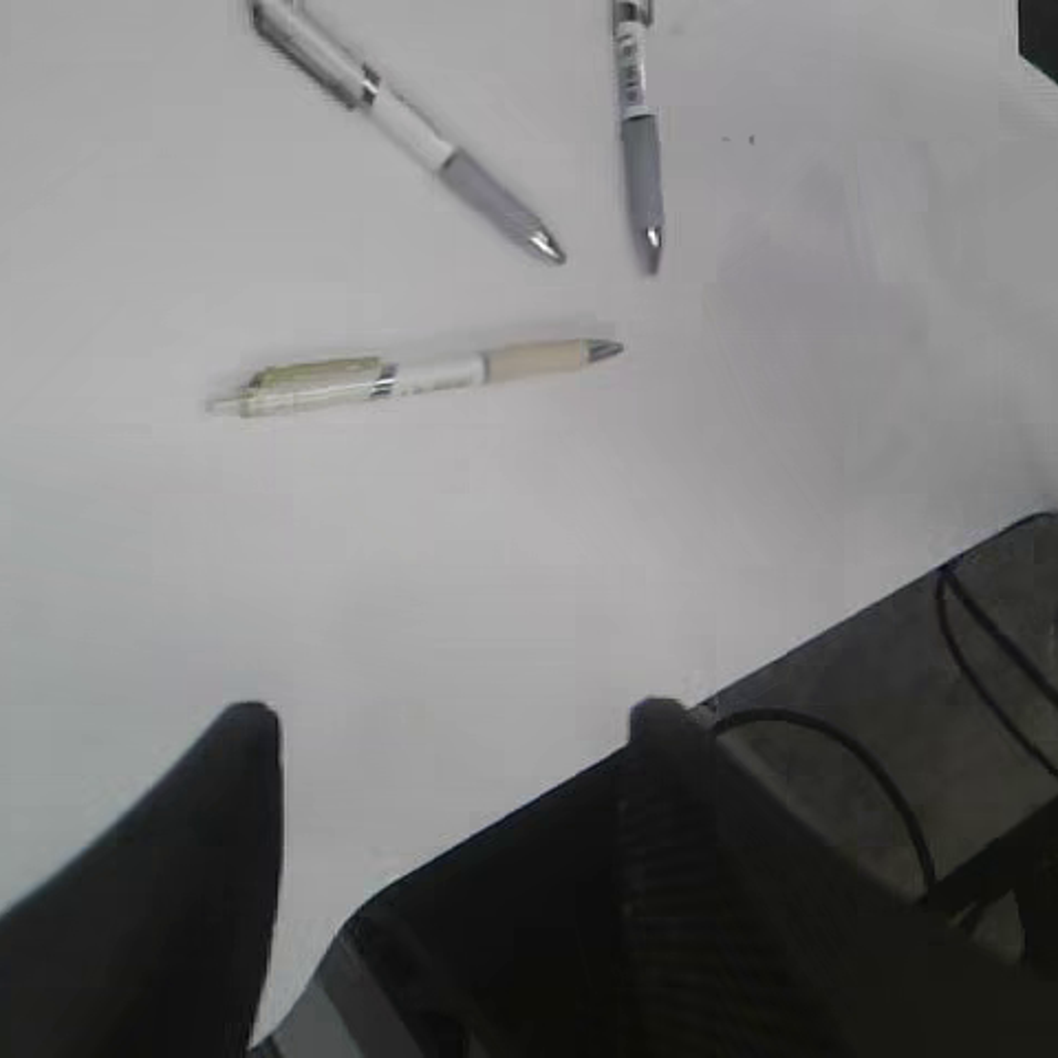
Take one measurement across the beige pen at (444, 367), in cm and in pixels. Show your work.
Physical size ≈ 14.2 cm
Edge pixels: (218, 400), (615, 343)
Size in pixels = √((615 − 218)² + (400 − 343)²) = 401 px
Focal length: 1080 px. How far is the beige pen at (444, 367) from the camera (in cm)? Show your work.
Distance = focal length × physical size ÷ size in pixels = 1080 × 14.2 ÷ 401 = 38.2 cm
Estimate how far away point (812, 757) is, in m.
1.36
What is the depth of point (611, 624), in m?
0.40
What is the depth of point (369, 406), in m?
0.37
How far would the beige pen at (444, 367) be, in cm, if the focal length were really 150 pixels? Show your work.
Distance = focal length × physical size ÷ size in pixels = 150 × 14.2 ÷ 401 = 5.3 cm
